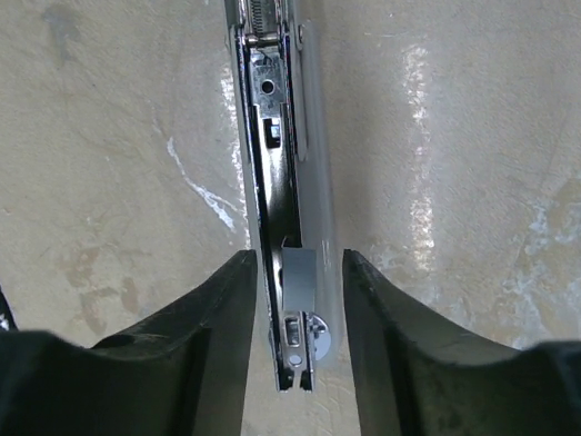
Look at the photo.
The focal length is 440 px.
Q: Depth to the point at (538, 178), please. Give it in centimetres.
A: 16.9 centimetres.
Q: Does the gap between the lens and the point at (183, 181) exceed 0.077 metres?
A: Yes.
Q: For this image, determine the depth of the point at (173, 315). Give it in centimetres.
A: 8.9 centimetres.
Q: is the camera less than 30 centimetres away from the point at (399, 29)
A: Yes.
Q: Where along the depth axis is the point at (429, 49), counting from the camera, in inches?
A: 6.2 inches.
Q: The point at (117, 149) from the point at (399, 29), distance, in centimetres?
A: 12.4 centimetres.
